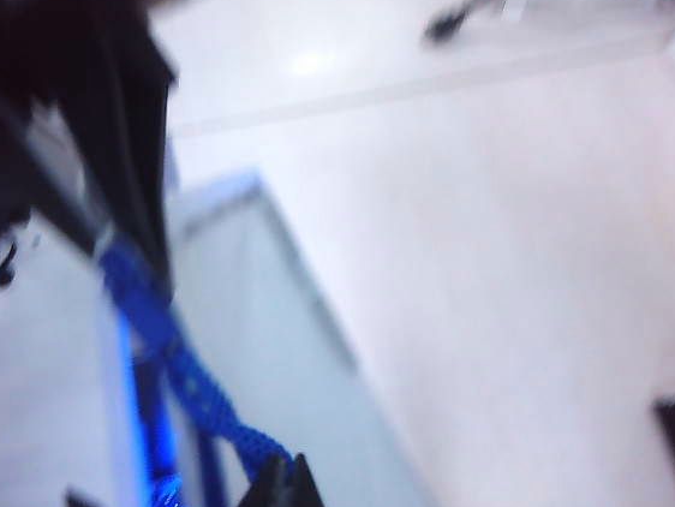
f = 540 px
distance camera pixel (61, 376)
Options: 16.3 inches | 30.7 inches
16.3 inches
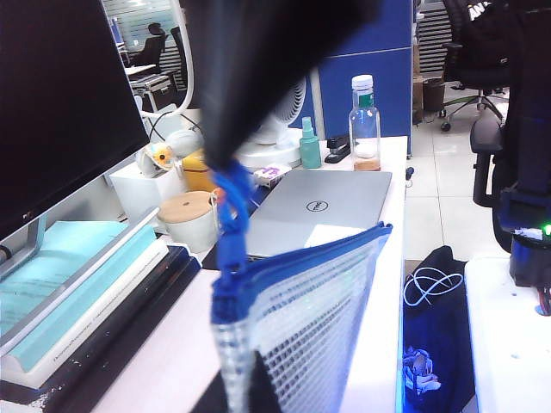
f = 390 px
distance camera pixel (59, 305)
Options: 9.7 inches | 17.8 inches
17.8 inches
